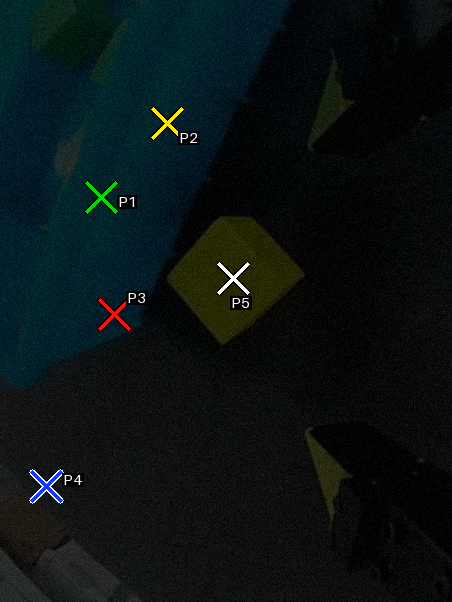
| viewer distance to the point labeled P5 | 117 mm |
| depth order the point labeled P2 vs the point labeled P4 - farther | the point labeled P4 |
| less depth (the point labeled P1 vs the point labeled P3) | the point labeled P1 |
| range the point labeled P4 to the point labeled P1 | 253 mm |
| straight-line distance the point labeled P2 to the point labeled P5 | 52 mm |
